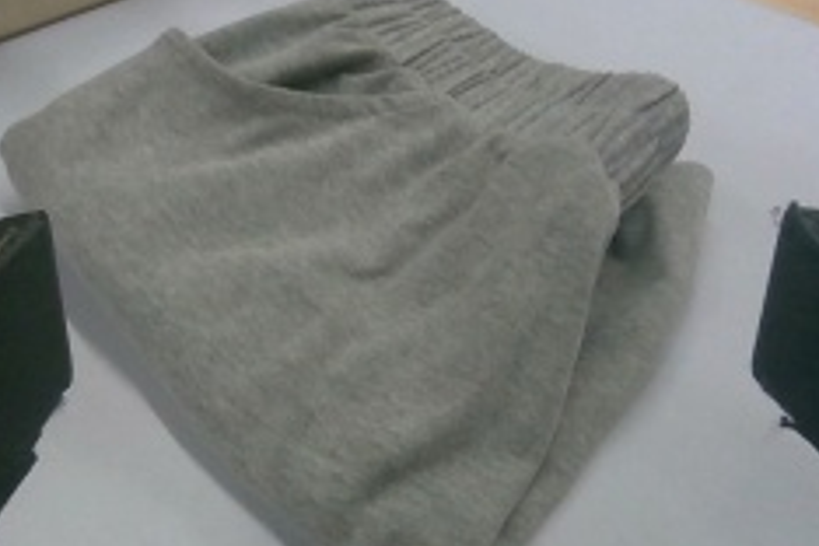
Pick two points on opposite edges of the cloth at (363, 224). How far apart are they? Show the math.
True size: about 20.0 cm
Endpoints: (160, 38), (598, 441)
Apparent size = sqrt((598 - 160)^2 + (441 - 38)^2) = 595 px
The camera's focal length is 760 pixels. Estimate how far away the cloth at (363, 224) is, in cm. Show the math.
Distance from the camera = focal length * true size / apparent size = 760 * 20.0 / 595 = 25.5 cm
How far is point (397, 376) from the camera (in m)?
0.209
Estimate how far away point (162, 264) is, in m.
0.227
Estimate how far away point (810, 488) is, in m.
0.203
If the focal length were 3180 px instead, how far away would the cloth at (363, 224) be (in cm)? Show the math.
Distance from the camera = focal length * true size / apparent size = 3180 * 20.0 / 595 = 106.9 cm
